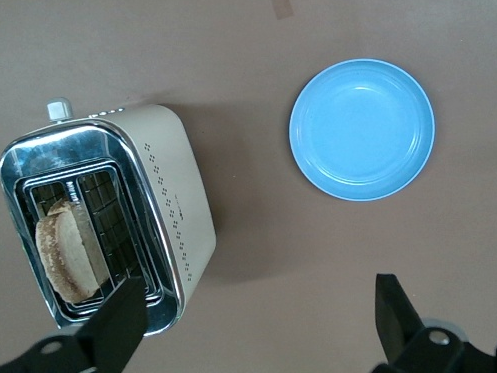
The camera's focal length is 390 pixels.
[request] Grasp planning: width of the blue plate?
[reply] To fit around the blue plate, the fingers should spread 20.1 cm.
[request] Who's closer to the camera, the toaster or the blue plate?
[reply] Comparing the toaster with the blue plate, the nearer to the camera is the toaster.
